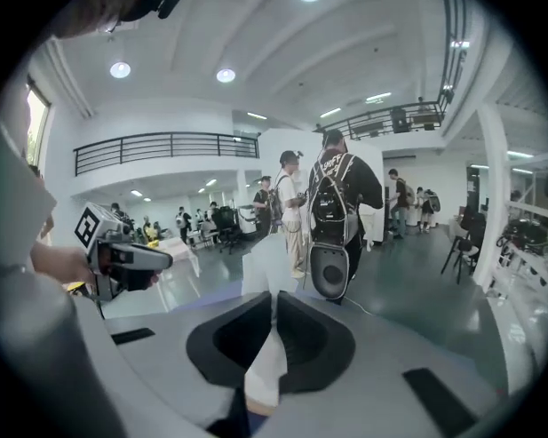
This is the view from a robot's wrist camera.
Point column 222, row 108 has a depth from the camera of three hundred ninety-two centimetres.
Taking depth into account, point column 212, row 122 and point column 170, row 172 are two hundred thirty-two centimetres apart.
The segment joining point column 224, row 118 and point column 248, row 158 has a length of one hundred seventy-eight centimetres.
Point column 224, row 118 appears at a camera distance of four hundred five centimetres.
